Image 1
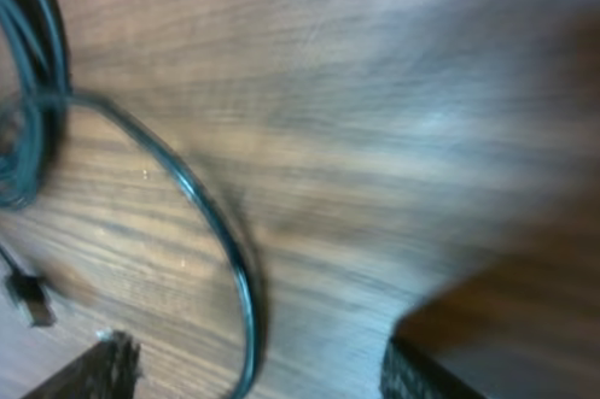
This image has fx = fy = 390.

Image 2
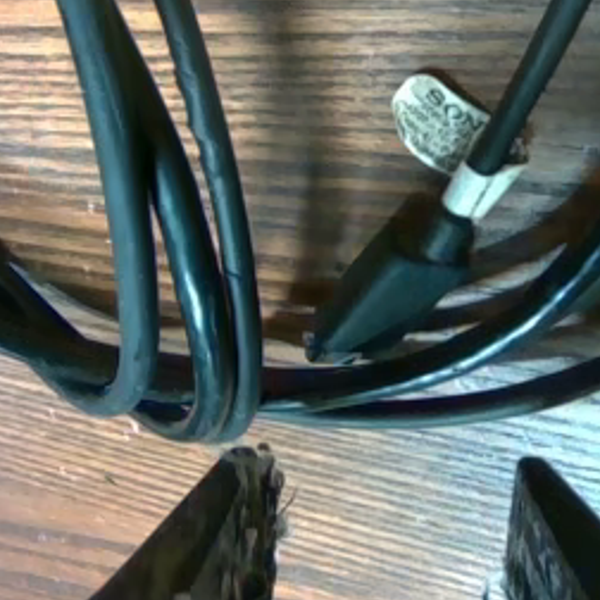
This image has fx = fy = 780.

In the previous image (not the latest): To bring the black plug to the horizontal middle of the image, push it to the right.
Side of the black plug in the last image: right.
